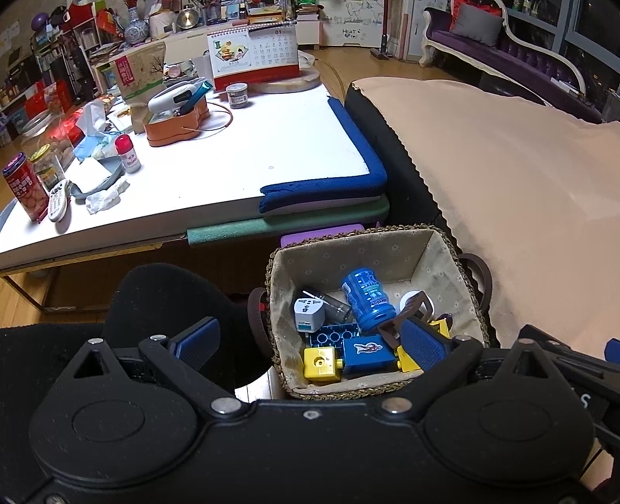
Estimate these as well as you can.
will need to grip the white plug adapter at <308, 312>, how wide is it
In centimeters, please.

3.8 centimeters.

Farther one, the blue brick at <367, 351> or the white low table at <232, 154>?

The white low table.

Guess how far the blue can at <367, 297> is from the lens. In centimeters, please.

34.0 centimeters.

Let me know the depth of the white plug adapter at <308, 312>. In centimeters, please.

32.9 centimeters.

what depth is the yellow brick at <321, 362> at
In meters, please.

0.309 meters.

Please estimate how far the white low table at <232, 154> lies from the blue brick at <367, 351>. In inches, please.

16.7 inches.

